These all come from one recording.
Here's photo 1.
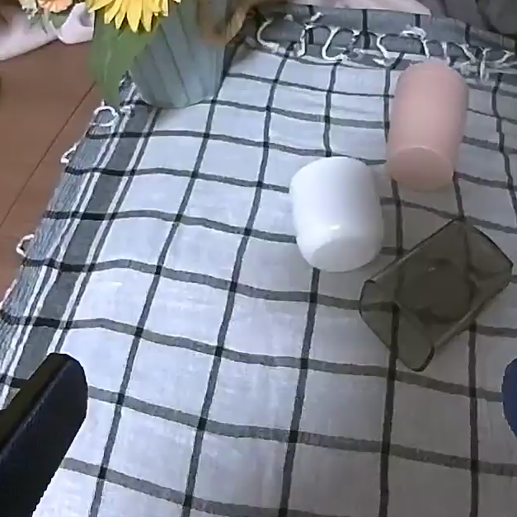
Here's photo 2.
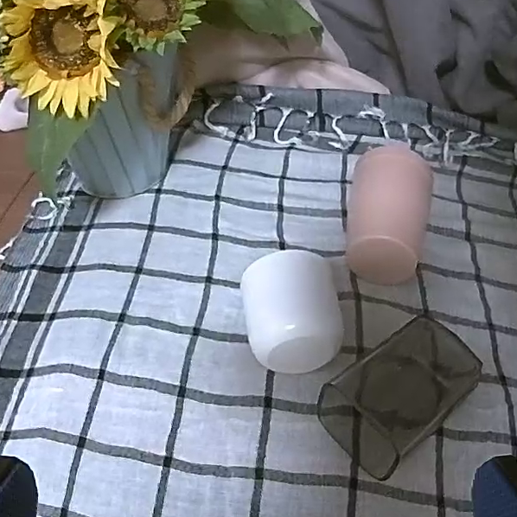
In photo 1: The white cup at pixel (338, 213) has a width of 6.4 centimetres.
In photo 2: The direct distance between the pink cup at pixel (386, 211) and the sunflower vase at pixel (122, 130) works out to 23.2 centimetres.
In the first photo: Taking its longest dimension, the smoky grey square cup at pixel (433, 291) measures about 10.7 centimetres.
